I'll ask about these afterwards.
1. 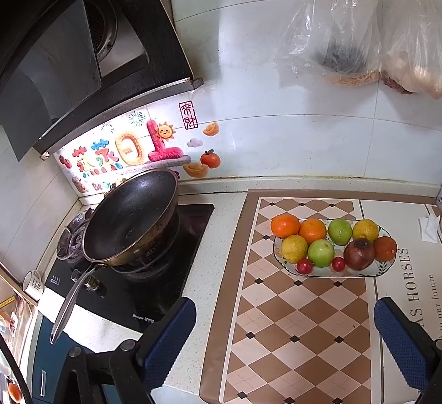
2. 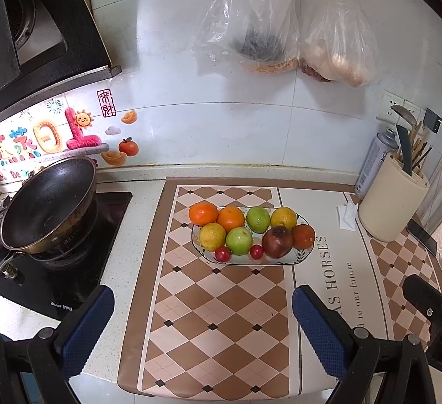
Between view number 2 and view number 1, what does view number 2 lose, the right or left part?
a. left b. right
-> a
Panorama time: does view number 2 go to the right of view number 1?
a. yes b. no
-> a
